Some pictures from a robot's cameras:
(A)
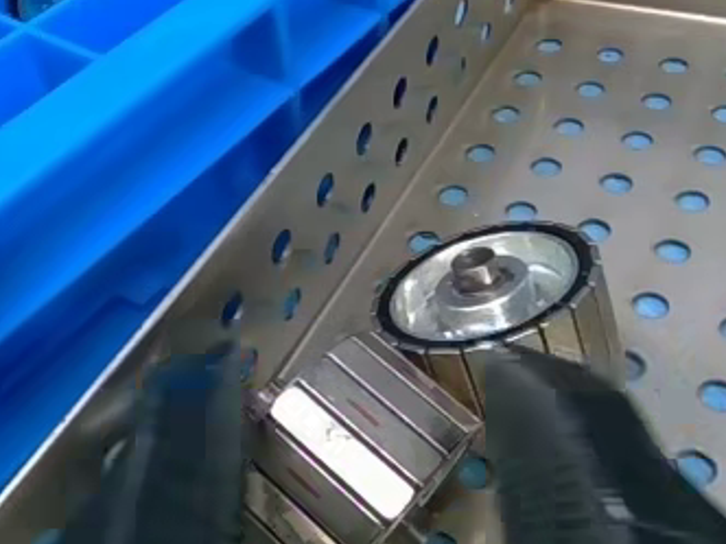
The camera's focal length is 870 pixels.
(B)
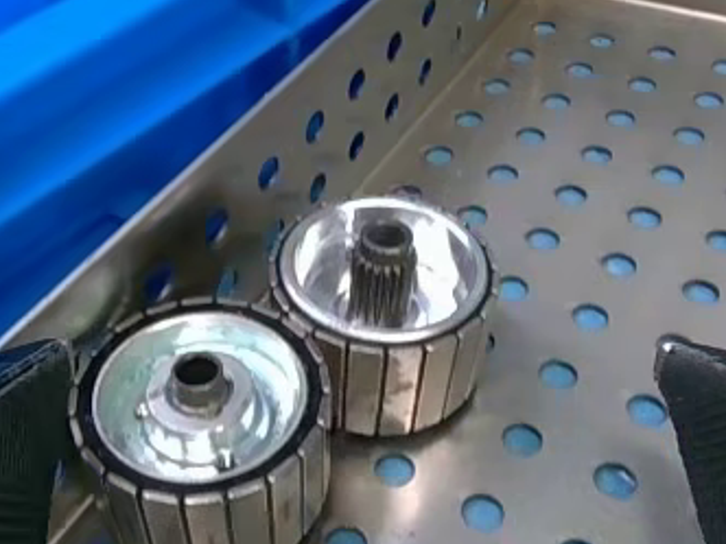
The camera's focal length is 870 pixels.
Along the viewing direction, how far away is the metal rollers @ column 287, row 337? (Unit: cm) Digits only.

11.8

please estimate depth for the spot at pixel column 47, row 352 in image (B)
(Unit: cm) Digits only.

9.5

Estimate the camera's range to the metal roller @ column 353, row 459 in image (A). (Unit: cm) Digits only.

11.0

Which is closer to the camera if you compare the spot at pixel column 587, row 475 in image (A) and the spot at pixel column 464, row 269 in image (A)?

spot at pixel column 587, row 475 in image (A)

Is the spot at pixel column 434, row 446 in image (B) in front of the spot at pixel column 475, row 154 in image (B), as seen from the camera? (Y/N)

Y

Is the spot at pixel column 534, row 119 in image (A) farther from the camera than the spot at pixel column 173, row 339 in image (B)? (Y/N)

Y

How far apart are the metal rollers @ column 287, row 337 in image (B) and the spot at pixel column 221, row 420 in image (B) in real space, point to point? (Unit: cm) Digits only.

1.6

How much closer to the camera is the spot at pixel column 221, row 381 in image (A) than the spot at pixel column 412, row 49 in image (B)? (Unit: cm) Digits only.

9.2

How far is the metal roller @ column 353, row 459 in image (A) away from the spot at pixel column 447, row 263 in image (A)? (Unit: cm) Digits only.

3.5

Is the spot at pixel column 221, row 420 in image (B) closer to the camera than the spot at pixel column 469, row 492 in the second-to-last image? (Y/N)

Y

